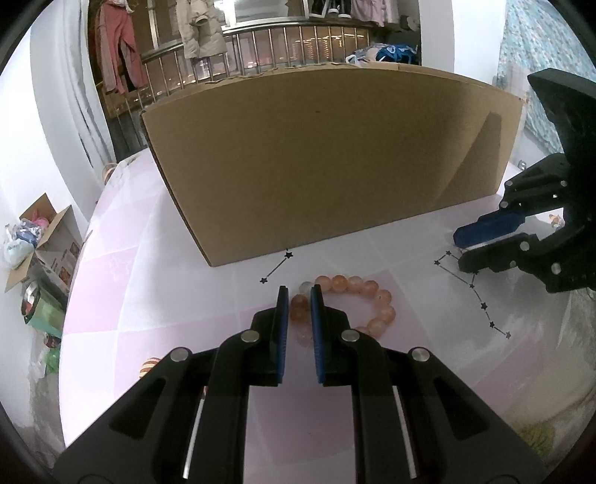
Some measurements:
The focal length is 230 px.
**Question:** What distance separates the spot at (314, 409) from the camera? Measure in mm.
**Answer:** 89 mm

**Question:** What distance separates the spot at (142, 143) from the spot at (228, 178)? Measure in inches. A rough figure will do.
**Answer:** 96 in

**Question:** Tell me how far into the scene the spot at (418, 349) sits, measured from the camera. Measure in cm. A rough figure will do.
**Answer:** 7 cm

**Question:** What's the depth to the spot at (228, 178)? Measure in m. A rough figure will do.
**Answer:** 0.11 m

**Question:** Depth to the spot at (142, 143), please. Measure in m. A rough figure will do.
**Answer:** 1.78 m

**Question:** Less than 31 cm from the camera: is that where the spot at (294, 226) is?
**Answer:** Yes

